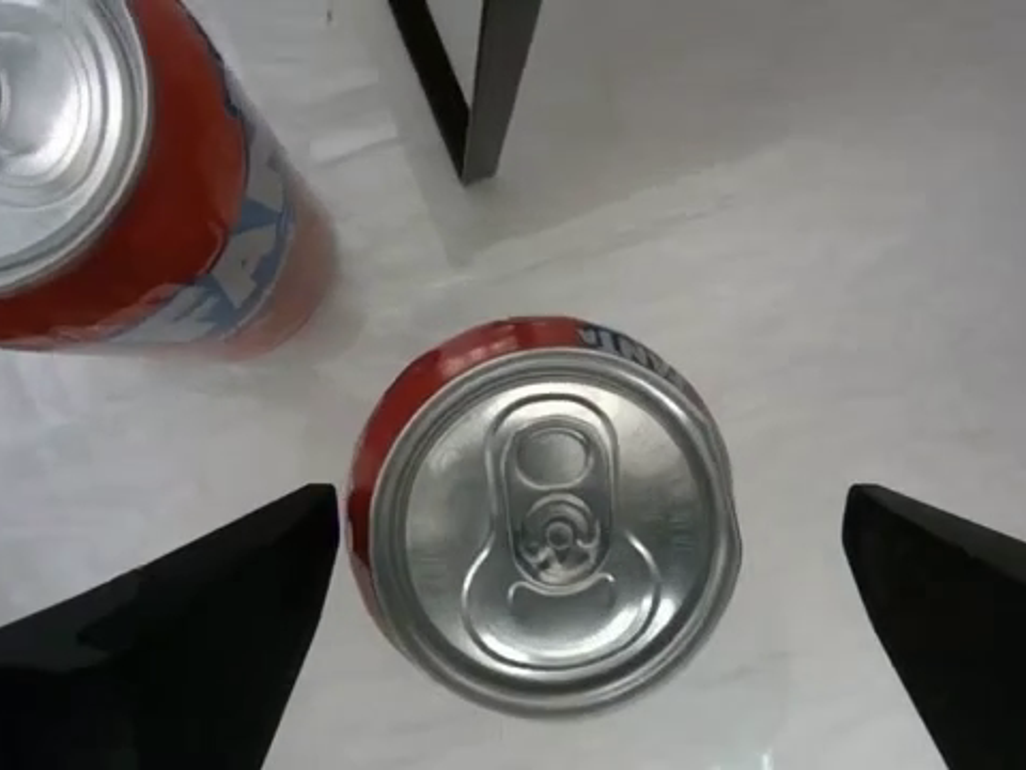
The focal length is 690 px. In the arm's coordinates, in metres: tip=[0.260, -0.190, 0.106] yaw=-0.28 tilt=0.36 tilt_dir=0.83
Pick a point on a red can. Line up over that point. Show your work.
Red can: pixel (552, 514)
Going straight down, the gripper lands at: (585, 512)
Offset right in the picture ≈ -0.007 m
Offset up in the picture ≈ 0.001 m
Picture right, in the arm's axes = (cos(yaw), sin(yaw)) = (cos(-0.28), sin(-0.28)) = (0.961, -0.276)
Picture up, in the arm's axes = (-sin(yaw), cos(yaw)) = (0.276, 0.961)
Move = offset right * picture right + offset up * picture up = -0.007 * (0.961, -0.276) + 0.001 * (0.276, 0.961) = (-0.006, 0.003) m
Target = tip + move = (0.260, -0.190) + (-0.006, 0.003) = (0.254, -0.187) m
Length of the move = sqrt((-0.006)^2 + 0.003^2) = 0.007 m
Lined up before the move (within 0.02 m)? 0.007 < 0.02, so yes
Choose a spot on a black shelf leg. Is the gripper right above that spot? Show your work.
Black shelf leg: pixel (484, 93)
Going straight down, the gripper lands at: (585, 512)
Offset right in the picture ≈ -0.011 m
Offset up in the picture ≈ 0.082 m
Picture right, in the arm's axes = (cos(yaw), sin(yaw)) = (cos(-0.28), sin(-0.28)) = (0.961, -0.276)
Picture up, in the arm's axes = (-sin(yaw), cos(yaw)) = (0.276, 0.961)
Move = offset right * picture right + offset up * picture up = -0.011 * (0.961, -0.276) + 0.082 * (0.276, 0.961) = (0.012, 0.082) m
Target = tip + move = (0.260, -0.190) + (0.012, 0.082) = (0.272, -0.108) m
Length of the move = sqrt(0.012^2 + 0.082^2) = 0.083 m
Lined up (within 0.02 m)? 0.083 >= 0.02, so no
